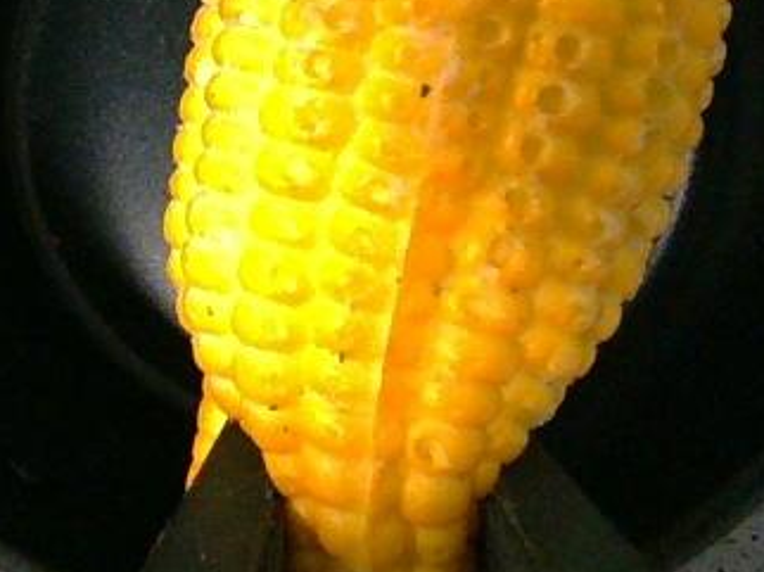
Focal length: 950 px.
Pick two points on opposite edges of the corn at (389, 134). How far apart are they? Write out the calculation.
Real size ~ 4.4 cm
Edge pixels: (188, 90), (667, 196)
Size in the image = sqrt((667 - 188)**2 + (196 - 90)**2) = 491 px
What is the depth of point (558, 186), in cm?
7.8
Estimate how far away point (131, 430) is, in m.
0.18
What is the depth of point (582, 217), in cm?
7.9
